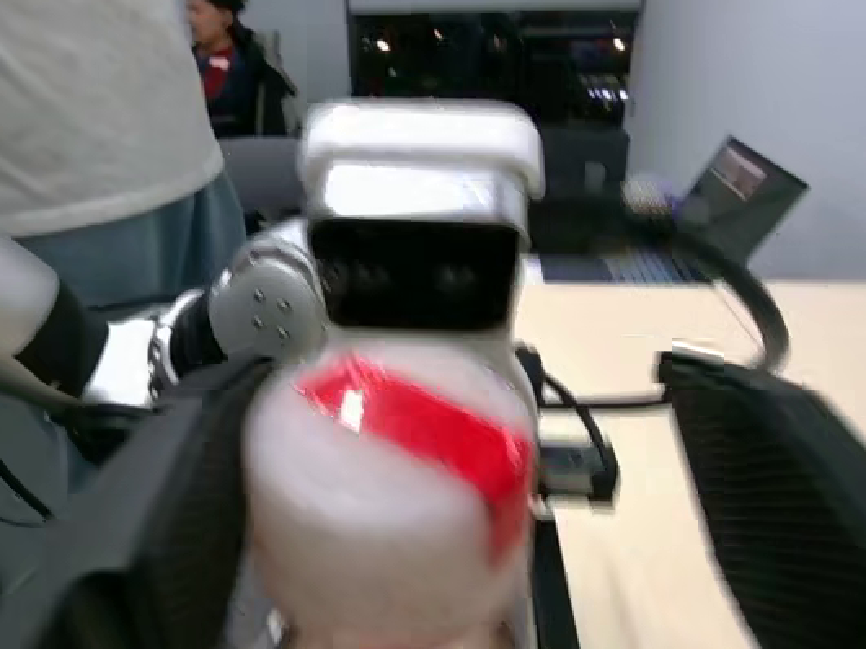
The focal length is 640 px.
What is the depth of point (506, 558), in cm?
8.7
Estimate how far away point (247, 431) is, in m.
0.086
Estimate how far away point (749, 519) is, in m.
0.077
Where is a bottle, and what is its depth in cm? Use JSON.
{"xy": [390, 449], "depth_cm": 8.3}
